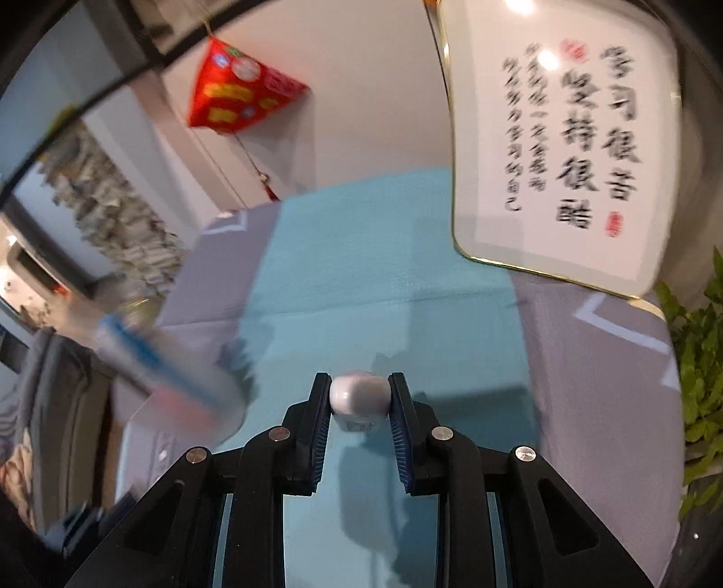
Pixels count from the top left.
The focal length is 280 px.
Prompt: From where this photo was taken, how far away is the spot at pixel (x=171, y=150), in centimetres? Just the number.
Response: 42.9

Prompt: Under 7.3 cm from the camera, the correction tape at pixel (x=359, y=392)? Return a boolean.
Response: false

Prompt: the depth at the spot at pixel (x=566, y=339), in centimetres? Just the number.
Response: 16.3

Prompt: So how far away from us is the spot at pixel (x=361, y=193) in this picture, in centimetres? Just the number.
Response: 31.9

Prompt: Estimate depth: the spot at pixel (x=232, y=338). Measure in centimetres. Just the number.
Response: 26.0

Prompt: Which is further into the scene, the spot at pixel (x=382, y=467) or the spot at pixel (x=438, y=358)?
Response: spot at pixel (x=438, y=358)

